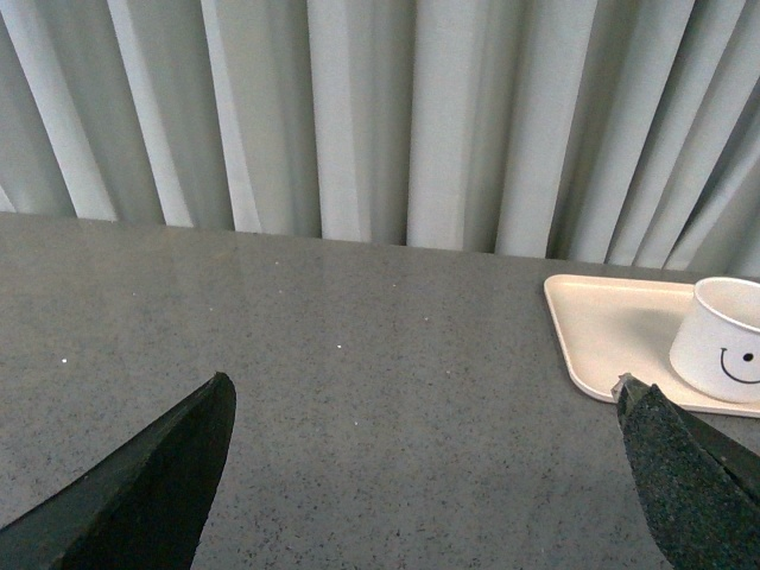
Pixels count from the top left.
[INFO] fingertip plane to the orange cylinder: orange cylinder not visible
